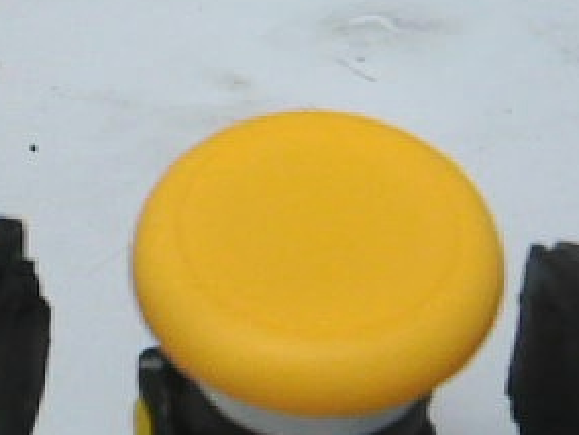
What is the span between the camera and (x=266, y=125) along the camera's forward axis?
111 mm

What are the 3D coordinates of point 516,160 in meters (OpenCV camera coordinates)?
(0.049, -0.012, 0.218)

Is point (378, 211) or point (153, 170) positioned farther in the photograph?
point (153, 170)

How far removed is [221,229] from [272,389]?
0.017 meters

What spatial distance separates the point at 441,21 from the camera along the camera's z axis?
251 millimetres

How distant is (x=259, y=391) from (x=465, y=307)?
21mm

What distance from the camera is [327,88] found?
23.1 centimetres

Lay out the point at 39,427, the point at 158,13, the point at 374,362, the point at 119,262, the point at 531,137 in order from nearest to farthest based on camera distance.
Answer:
the point at 374,362 < the point at 39,427 < the point at 119,262 < the point at 531,137 < the point at 158,13

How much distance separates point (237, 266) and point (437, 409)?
0.087 m

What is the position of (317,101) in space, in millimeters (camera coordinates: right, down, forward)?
(6, -26, 227)

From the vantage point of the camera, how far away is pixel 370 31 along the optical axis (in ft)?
0.808

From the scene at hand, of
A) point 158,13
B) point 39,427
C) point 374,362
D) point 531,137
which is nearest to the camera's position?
point 374,362

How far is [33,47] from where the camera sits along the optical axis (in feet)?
0.773

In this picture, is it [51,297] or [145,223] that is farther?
[51,297]

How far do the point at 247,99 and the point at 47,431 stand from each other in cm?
8.8

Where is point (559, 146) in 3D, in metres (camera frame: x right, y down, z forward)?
(0.060, -0.016, 0.221)

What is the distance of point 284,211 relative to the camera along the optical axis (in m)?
0.103

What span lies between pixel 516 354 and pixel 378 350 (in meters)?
0.026

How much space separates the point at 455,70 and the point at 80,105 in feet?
0.291

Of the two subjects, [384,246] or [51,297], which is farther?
[51,297]

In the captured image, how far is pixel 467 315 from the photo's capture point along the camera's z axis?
97 millimetres

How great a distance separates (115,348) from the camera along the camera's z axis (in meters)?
0.181

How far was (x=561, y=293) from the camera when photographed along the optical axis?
0.331 ft
